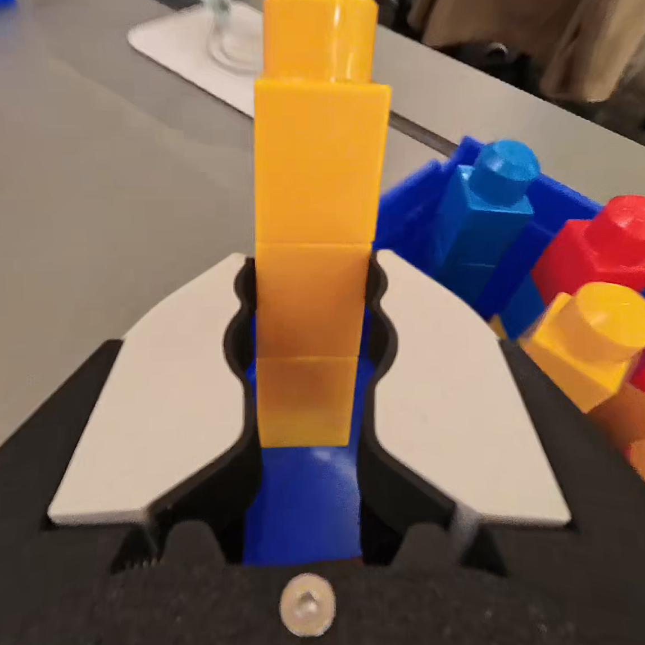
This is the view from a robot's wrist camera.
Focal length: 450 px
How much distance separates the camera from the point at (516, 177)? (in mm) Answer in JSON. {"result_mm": 194}
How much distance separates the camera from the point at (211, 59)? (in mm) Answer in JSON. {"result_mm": 453}
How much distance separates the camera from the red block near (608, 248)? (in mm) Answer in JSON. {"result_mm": 192}
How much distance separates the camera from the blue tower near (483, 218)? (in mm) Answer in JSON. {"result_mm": 209}
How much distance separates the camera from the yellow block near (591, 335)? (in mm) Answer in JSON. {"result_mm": 154}
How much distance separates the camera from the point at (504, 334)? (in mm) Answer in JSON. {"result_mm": 260}
